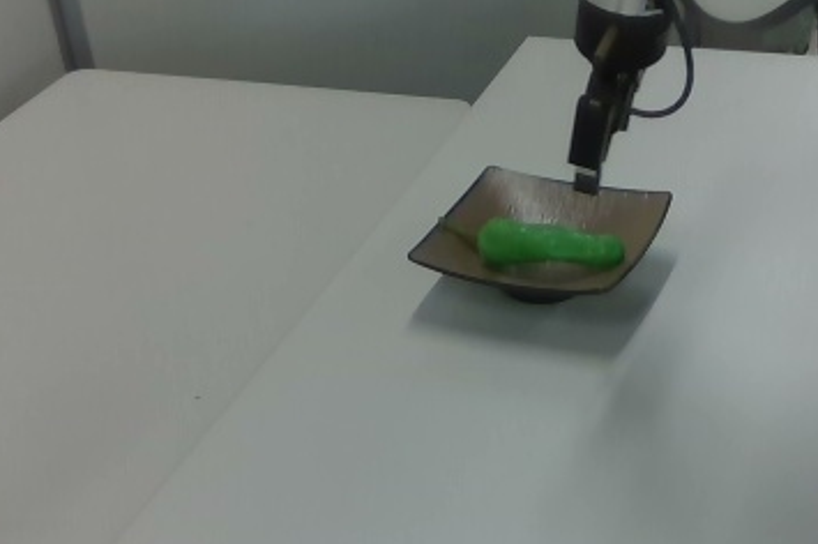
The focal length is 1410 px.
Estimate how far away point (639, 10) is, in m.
1.05
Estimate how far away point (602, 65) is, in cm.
110.3
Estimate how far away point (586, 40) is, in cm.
109.9
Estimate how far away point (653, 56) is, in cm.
110.0
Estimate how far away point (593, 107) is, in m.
1.10
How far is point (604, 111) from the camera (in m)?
1.10
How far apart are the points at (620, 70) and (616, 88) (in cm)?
1.7
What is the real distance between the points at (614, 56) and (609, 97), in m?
0.04
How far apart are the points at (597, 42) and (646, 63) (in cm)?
4.3
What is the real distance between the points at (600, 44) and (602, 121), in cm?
5.8
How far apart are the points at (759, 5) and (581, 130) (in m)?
0.22
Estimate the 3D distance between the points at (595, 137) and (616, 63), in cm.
5.8
